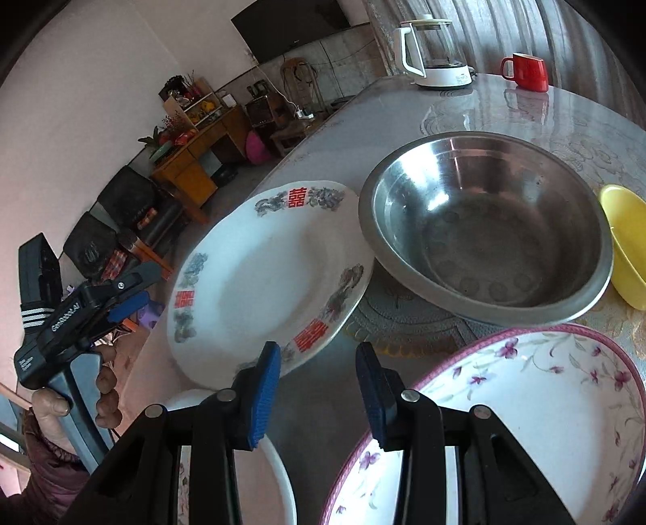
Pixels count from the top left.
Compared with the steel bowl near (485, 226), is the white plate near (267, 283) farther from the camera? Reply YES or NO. YES
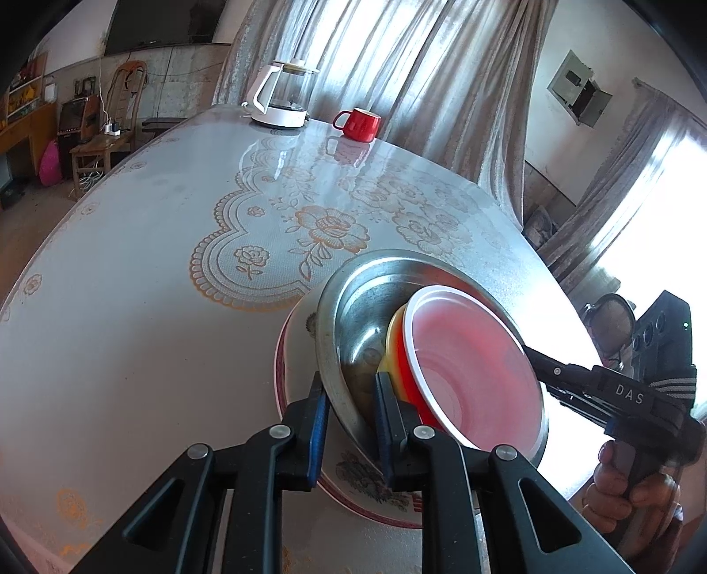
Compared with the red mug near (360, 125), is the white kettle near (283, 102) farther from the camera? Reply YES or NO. NO
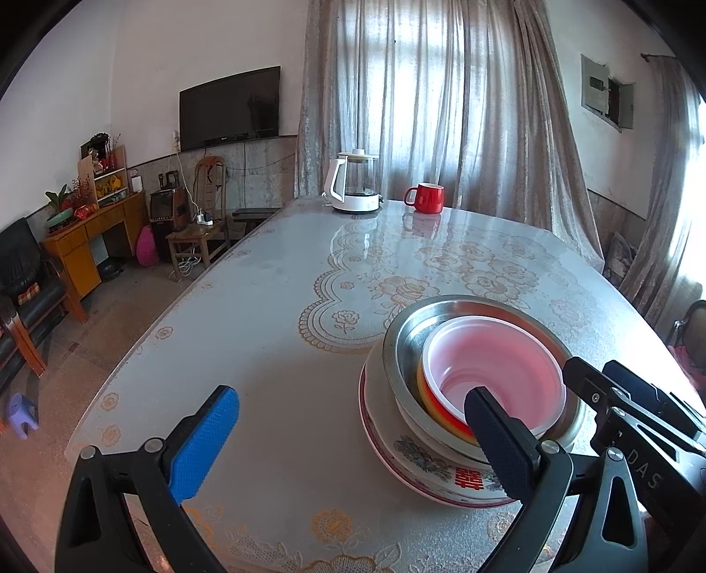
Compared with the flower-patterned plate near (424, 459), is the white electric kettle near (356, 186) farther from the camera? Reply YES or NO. YES
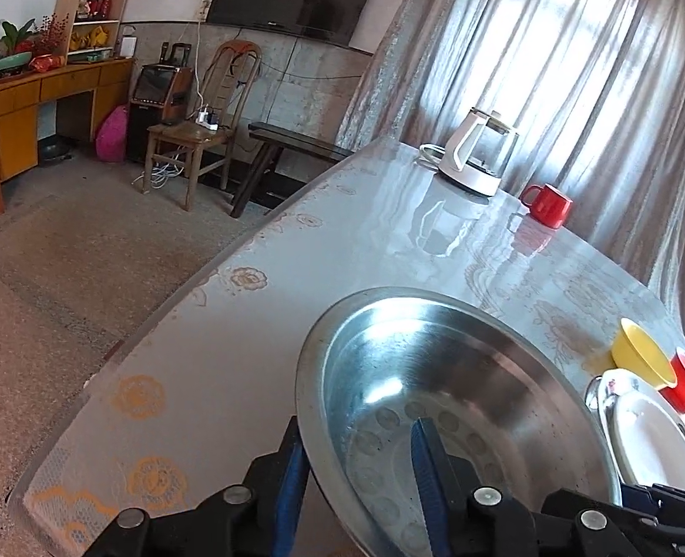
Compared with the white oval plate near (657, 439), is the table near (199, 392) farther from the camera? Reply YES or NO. NO
